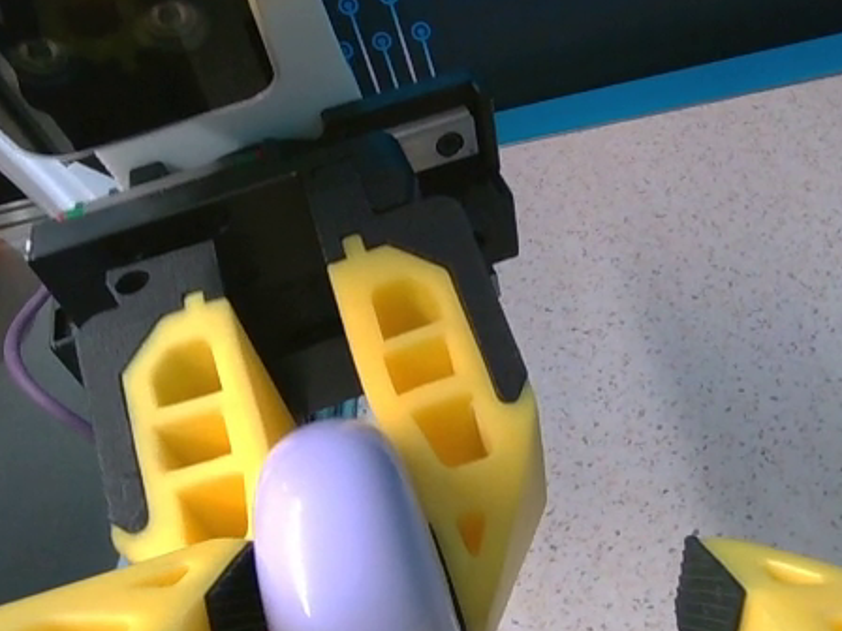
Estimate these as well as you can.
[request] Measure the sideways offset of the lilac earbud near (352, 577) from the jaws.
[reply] left: 13mm
